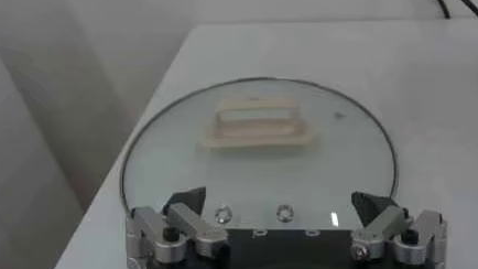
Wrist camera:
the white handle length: 0.093 meters
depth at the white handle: 0.362 meters
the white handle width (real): 0.048 meters
